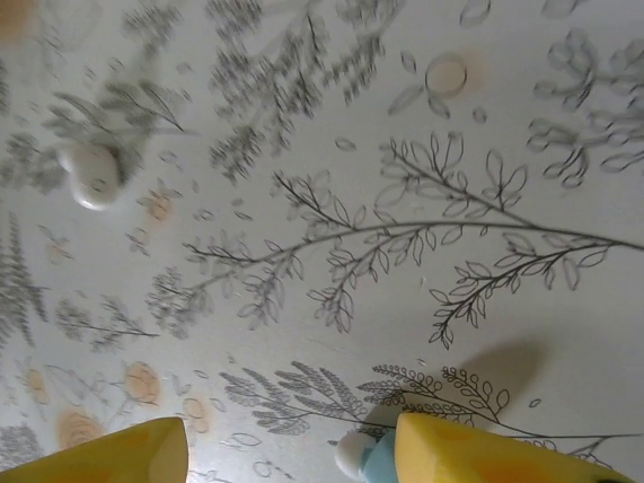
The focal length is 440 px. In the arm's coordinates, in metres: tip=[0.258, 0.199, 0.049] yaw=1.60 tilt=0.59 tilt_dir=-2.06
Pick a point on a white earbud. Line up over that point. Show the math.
White earbud: pixel (94, 177)
Where the gripper would land: (355, 377)
Gap right in the image: about -0.085 m
Gap up in the image: about 0.059 m
Image right, in the arm's axes = (cos(yaw), sin(yaw)) = (cos(1.60), sin(1.60)) = (-0.029, 1.000)
Image up, in the arm's axes = (-sin(yaw), cos(yaw)) = (-1.000, -0.029)
Move = gap right * image right + gap up * image up = -0.085 * (-0.029, 1.000) + 0.059 * (-1.000, -0.029) = (-0.057, -0.087) m
Target = tip + move = (0.258, 0.199) + (-0.057, -0.087) = (0.201, 0.112) m
Distance to move = sqrt((-0.057)^2 + (-0.087)^2) = 0.104 m
Lined up before moving (within 0.02 m)? 0.104 >= 0.02, so no
